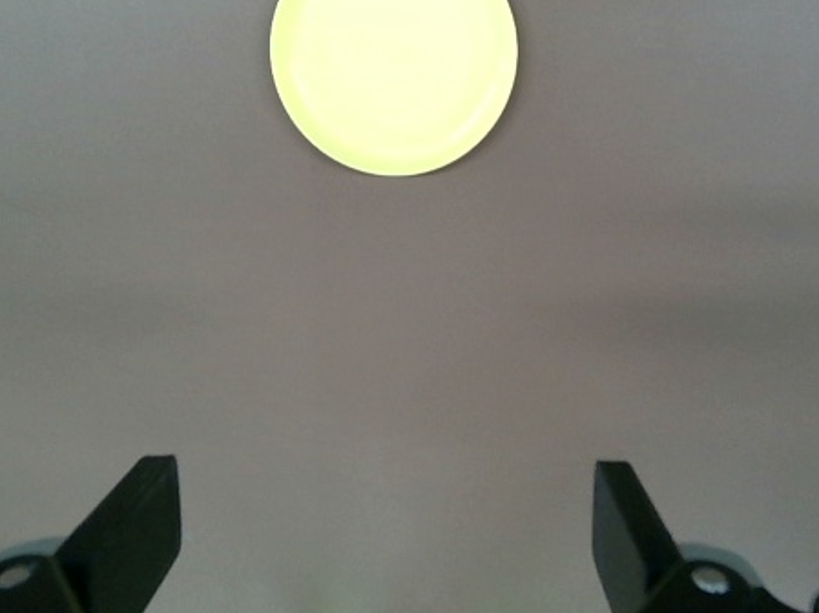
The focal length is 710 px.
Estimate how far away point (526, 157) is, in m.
0.562
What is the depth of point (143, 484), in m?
0.134
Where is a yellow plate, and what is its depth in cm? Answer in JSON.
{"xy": [396, 48], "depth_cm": 54.0}
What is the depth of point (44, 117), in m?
0.562
